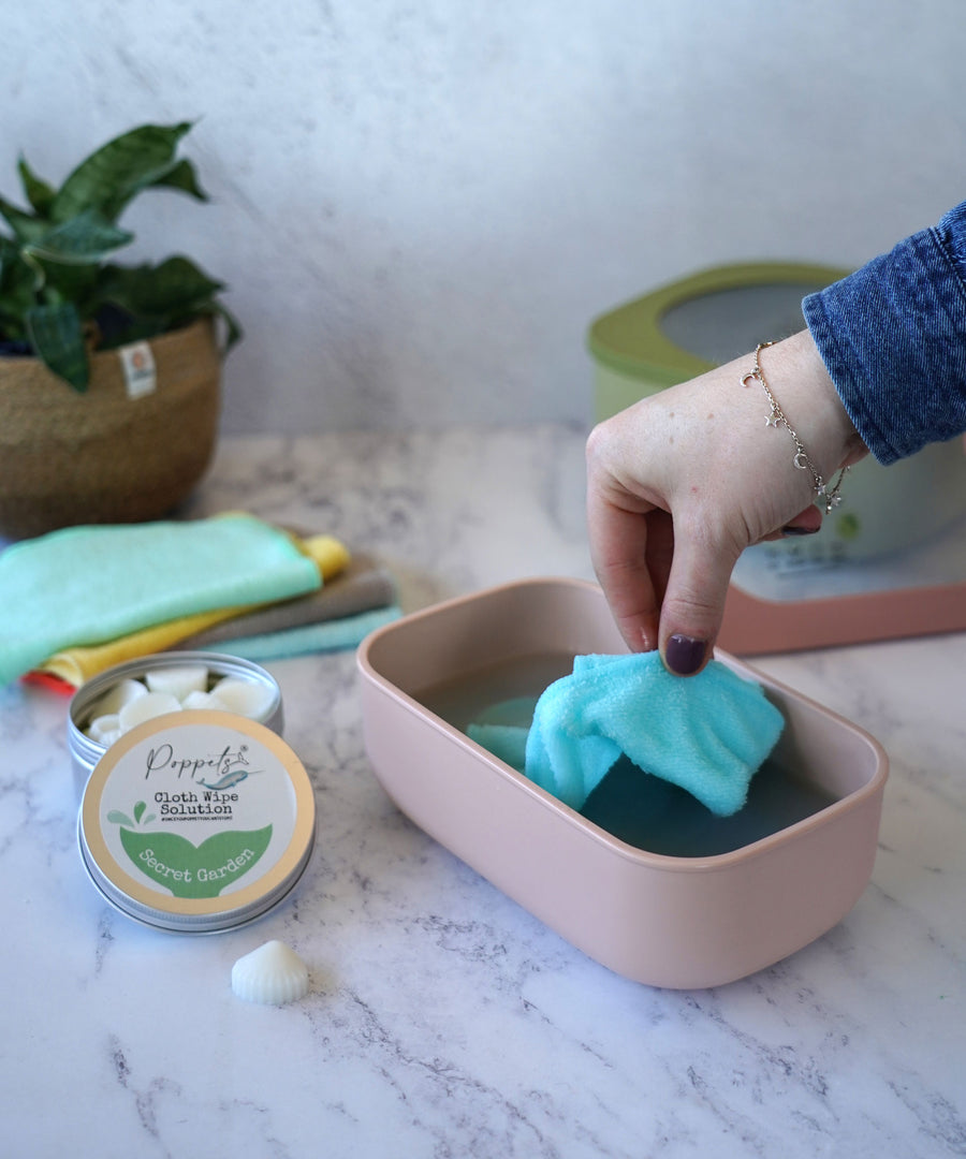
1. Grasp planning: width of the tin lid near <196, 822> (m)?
0.082 m
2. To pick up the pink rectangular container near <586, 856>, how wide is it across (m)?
0.105 m
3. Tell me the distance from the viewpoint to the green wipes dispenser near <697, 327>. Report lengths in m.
0.873 m
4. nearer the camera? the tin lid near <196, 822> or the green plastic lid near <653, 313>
The tin lid
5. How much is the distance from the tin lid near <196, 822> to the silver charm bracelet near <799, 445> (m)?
0.239 m
